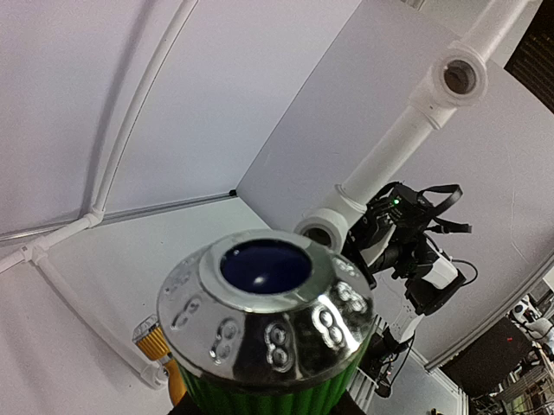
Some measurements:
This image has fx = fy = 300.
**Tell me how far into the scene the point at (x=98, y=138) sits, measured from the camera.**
54.0 centimetres, roughly.

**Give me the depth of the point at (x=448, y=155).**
The depth is 79.4 centimetres.

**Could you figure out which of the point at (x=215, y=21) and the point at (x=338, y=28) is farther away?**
The point at (x=338, y=28) is farther.

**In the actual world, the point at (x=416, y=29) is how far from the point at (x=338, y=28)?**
About 27.3 centimetres, straight-line.

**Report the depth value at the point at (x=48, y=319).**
Maybe 40.6 centimetres.

